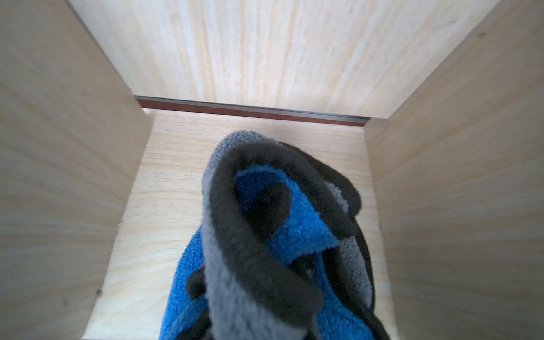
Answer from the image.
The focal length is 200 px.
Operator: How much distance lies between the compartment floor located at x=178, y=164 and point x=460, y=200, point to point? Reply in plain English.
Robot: 17.2 centimetres or so.
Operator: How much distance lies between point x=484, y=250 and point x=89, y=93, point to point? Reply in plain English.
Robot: 19.4 centimetres or so.
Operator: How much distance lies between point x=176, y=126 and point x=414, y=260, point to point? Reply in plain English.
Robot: 18.9 centimetres or so.
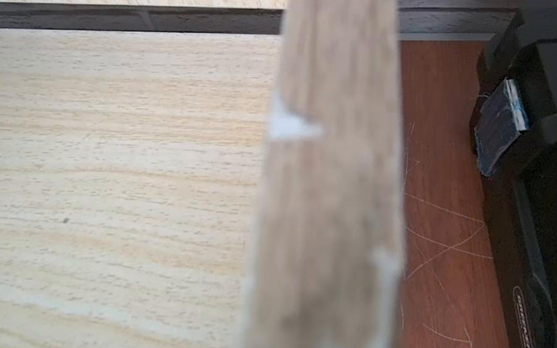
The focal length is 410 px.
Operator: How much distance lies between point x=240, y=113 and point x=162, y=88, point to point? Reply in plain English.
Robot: 3.4 centimetres or so.
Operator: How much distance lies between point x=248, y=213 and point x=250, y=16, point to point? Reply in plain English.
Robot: 7.6 centimetres or so.
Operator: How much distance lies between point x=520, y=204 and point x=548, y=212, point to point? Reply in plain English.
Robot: 2.7 centimetres or so.
